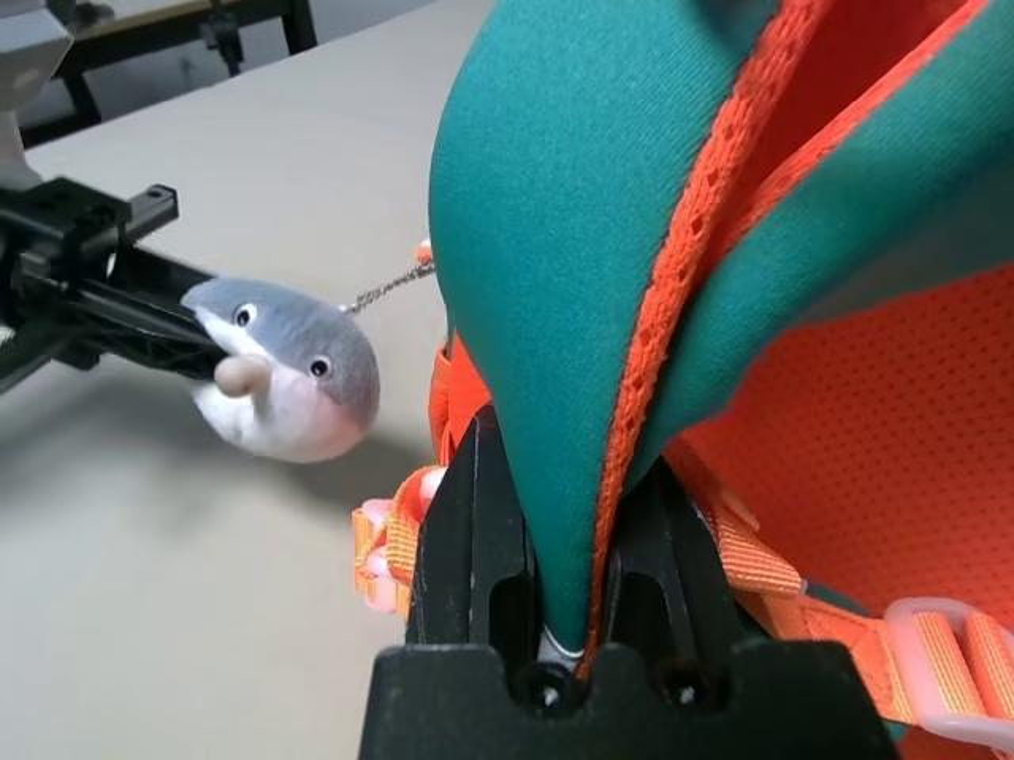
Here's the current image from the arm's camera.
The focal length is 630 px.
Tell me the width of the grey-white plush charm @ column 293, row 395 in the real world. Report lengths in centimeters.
5.7cm

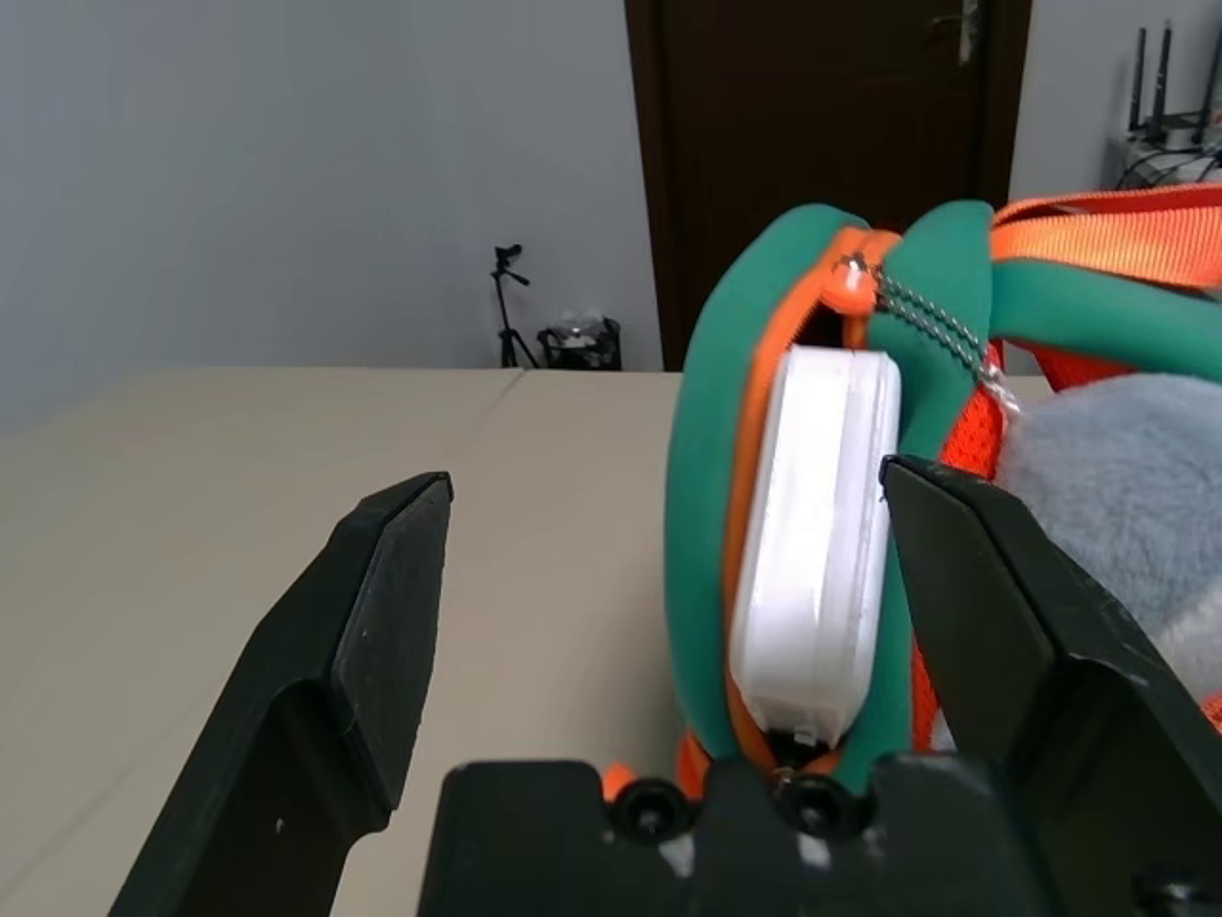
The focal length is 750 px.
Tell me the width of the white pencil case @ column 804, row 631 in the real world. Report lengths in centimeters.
3.3cm

